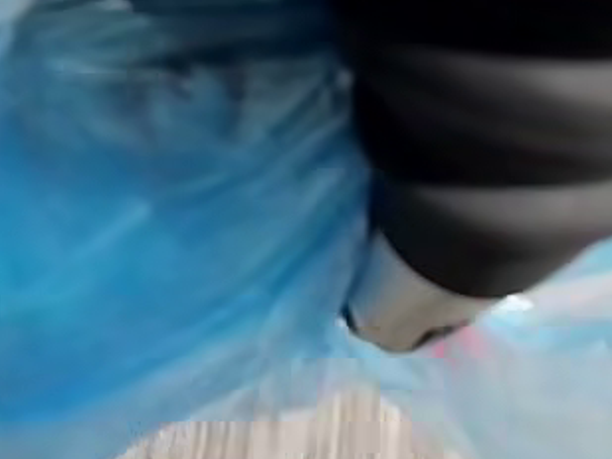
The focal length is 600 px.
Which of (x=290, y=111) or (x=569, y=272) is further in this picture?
(x=569, y=272)

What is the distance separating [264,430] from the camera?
657 mm

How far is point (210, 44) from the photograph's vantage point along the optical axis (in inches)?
2.84

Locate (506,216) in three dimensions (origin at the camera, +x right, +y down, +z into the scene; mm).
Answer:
(21, -1, 66)

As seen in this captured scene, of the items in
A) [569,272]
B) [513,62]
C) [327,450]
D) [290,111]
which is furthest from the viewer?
[327,450]

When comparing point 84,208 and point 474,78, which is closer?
point 474,78

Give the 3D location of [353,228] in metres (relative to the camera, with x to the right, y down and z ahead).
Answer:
(0.007, 0.000, 0.086)

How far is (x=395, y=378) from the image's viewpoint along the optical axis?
0.415 ft

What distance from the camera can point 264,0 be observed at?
0.236ft

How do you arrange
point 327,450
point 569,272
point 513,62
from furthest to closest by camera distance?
point 327,450 → point 569,272 → point 513,62

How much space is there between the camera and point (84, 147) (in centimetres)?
7.7

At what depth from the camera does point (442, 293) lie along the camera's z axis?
0.277 feet

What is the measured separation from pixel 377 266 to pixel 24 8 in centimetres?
5.5

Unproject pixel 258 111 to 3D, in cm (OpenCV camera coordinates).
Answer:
(-0.6, -1.5, 7.5)

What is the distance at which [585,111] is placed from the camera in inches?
2.12

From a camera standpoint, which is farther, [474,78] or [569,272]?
[569,272]

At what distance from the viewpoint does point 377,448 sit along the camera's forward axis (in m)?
0.73

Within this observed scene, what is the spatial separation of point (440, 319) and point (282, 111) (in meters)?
0.04

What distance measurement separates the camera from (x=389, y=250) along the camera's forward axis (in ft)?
0.27

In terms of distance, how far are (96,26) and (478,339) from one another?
0.10 metres

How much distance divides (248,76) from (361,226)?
0.03m
